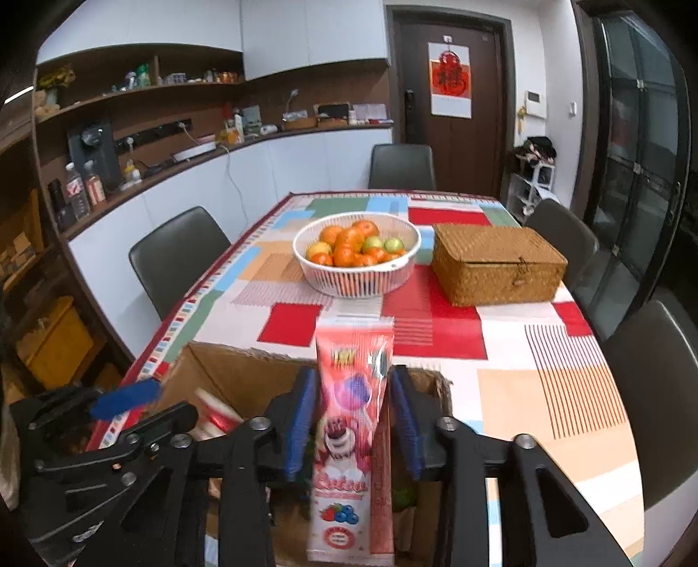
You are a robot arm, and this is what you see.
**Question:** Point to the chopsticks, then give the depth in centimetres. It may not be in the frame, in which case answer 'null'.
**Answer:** null

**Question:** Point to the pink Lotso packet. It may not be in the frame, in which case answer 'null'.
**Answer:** 351,441

